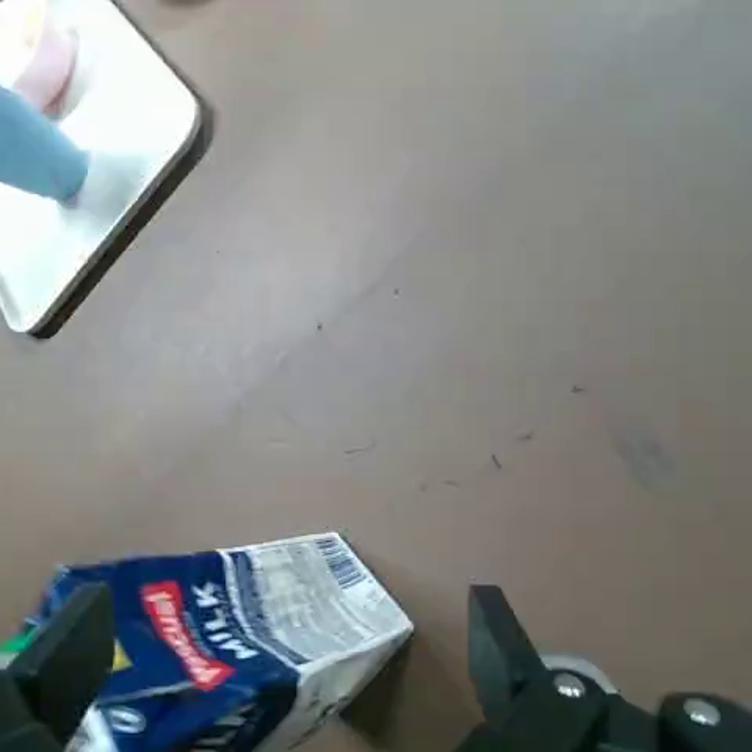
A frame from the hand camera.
With respect to the fingers, the carton located at column 232, row 627 is located on the left.
In the camera picture, the vertical way to aim at the carton located at column 232, row 627 is down.
Along the tool axis, the carton located at column 232, row 627 sits beyond the tool tip by 0.08 metres.
